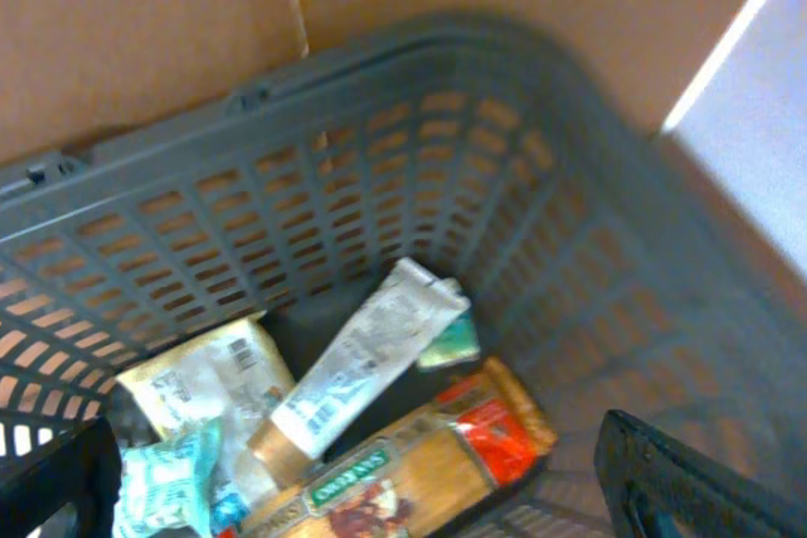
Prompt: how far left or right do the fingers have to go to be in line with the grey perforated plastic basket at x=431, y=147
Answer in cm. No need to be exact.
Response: Approximately 5 centimeters right.

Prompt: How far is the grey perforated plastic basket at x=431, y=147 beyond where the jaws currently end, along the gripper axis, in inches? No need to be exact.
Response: Around 10 inches to go.

